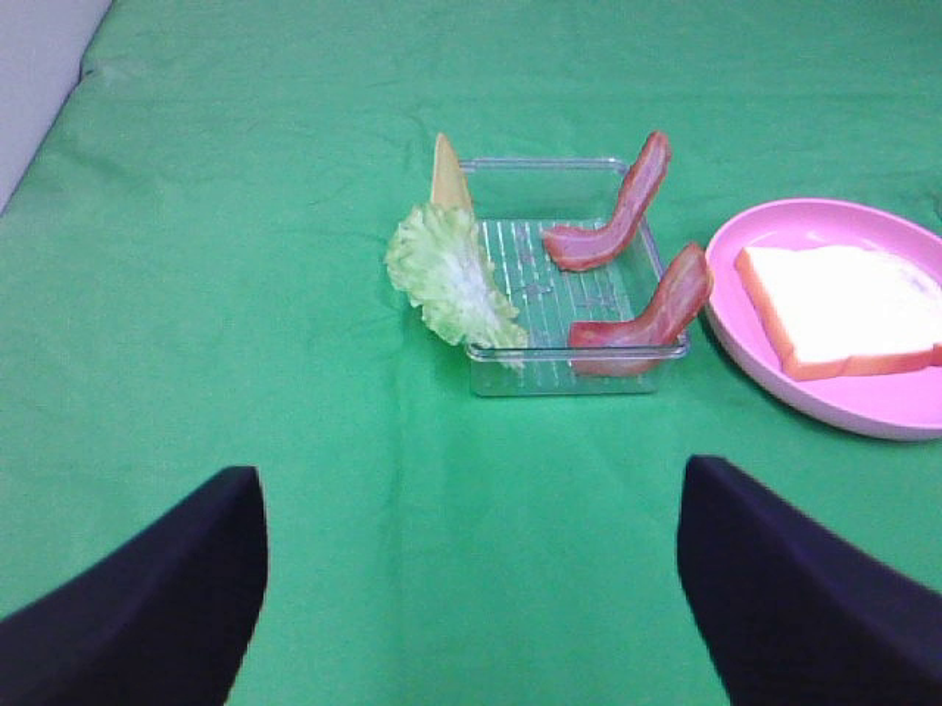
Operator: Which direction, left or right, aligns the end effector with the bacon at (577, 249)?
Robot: right
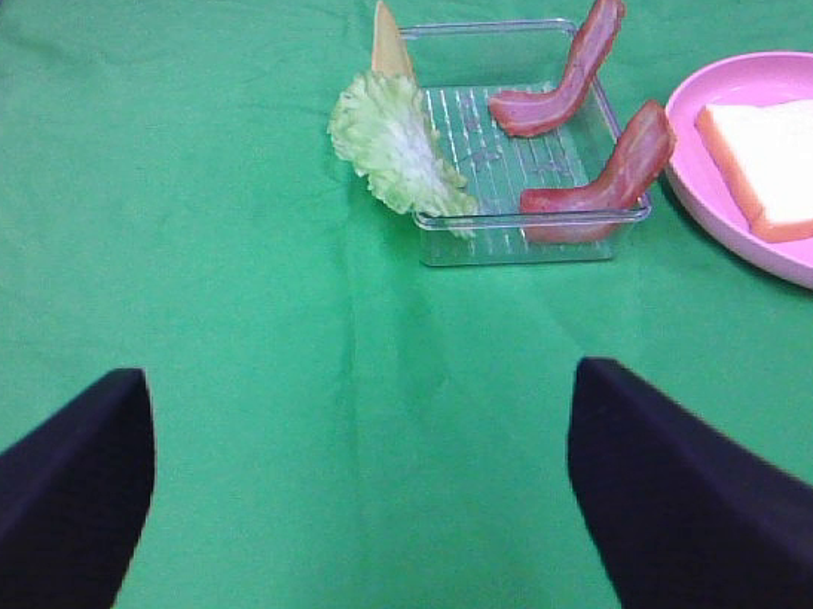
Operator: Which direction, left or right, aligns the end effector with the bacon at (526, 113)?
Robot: right
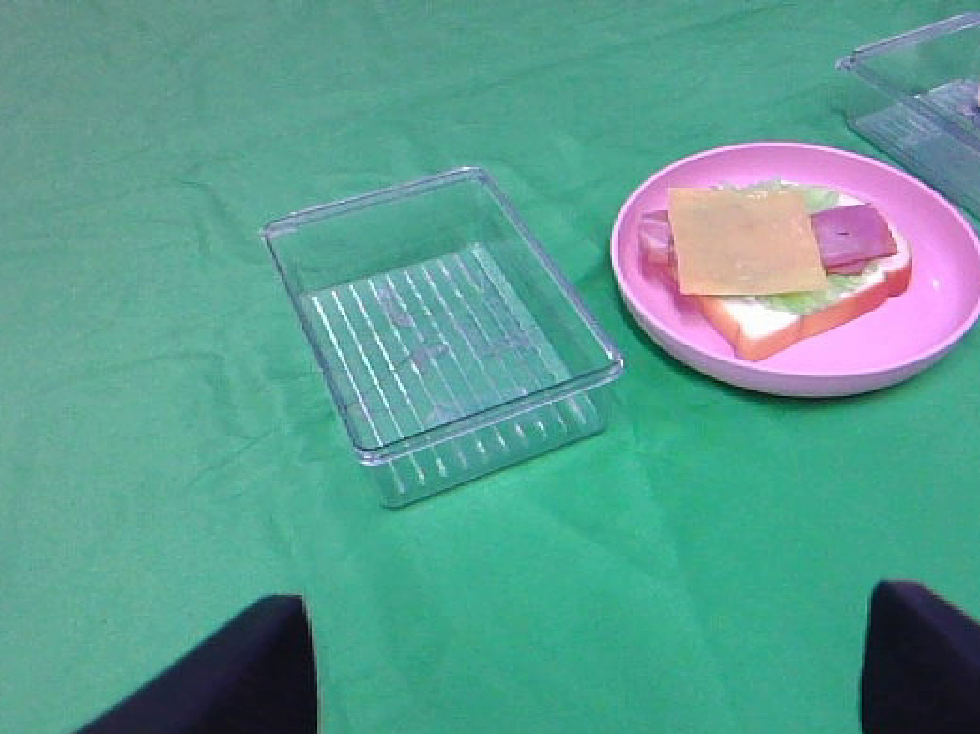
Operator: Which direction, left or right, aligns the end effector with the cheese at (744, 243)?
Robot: right
